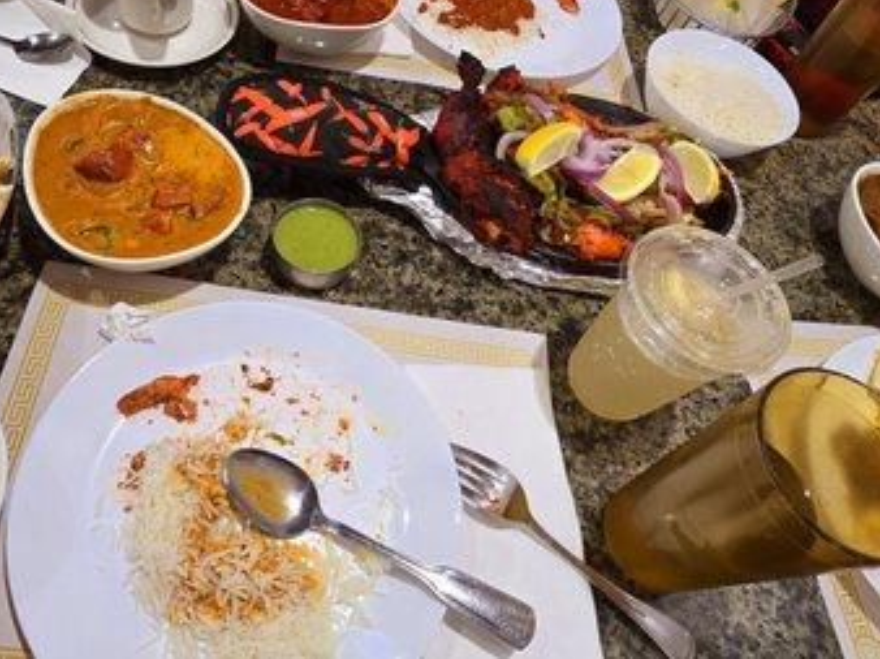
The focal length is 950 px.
> What's the span of the spoon at [300, 511] along its longest direction?
Approx. 182 mm.
> Calculate the distance from the spoon at [300, 511] to the aluminum foil at [480, 251].
Approx. 224 mm.
> Depth-wise, the spoon at [300, 511] or the tall drinking glass at [782, 490]: which comes first?
The tall drinking glass.
